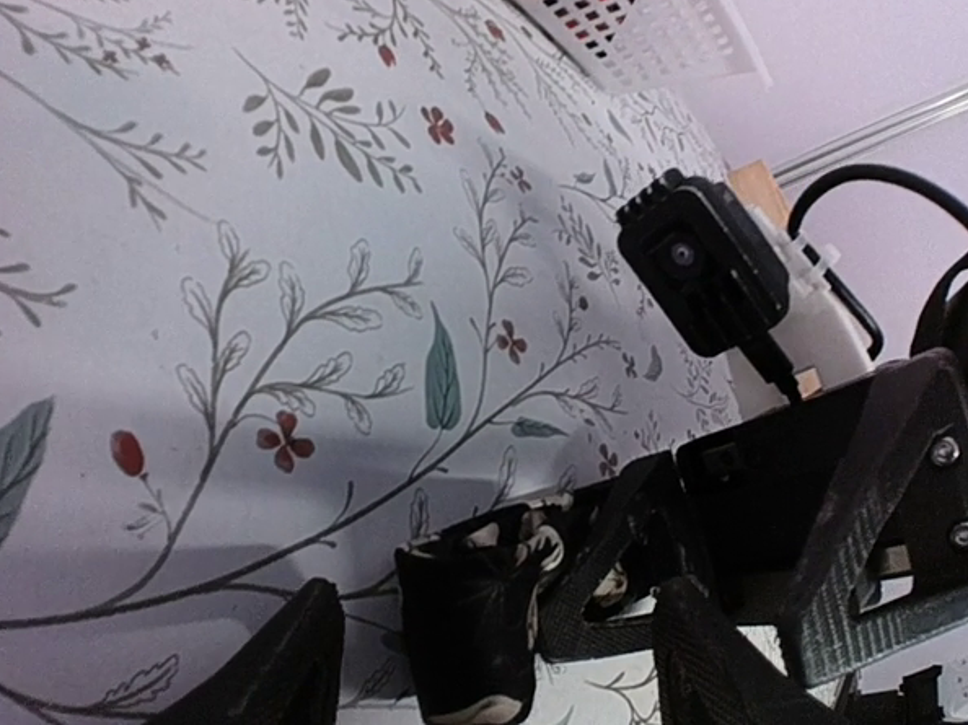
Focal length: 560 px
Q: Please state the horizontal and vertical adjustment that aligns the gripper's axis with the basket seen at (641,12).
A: 0.079m to the right, then 0.129m up.
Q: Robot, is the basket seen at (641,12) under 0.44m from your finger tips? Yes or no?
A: Yes.
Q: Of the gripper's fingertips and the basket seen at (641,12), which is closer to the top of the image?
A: The basket seen at (641,12).
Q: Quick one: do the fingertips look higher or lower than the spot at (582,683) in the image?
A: Higher.
